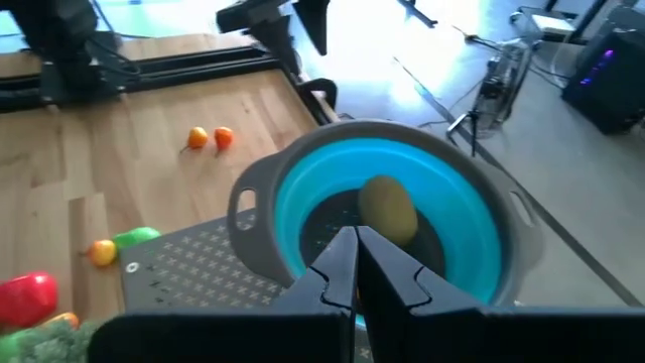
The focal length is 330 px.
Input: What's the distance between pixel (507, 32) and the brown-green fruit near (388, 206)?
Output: 347.8 centimetres.
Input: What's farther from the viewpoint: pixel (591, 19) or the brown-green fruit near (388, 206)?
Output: Pixel (591, 19).
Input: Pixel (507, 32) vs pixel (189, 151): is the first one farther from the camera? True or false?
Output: True.
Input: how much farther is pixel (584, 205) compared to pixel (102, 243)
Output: 139.9 centimetres.
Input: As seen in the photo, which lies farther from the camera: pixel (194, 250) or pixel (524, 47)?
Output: Pixel (524, 47).
